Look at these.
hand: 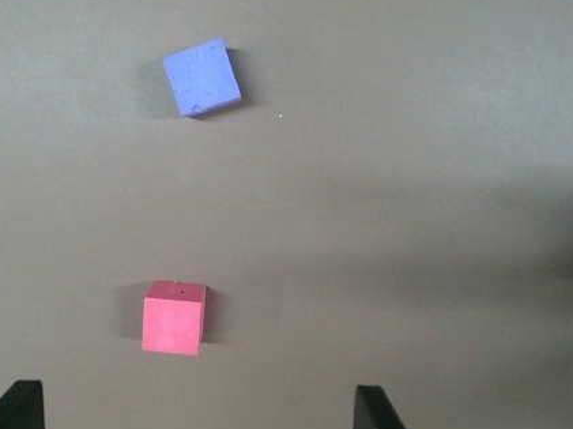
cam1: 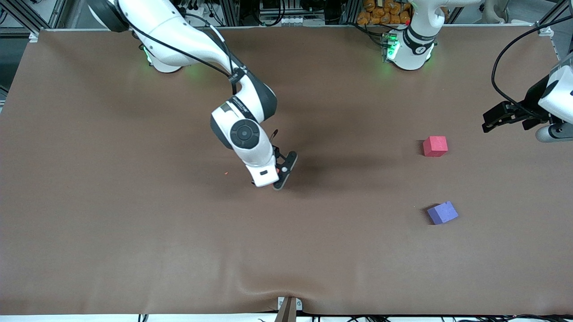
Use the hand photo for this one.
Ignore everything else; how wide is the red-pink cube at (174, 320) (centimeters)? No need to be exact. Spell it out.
Six centimetres
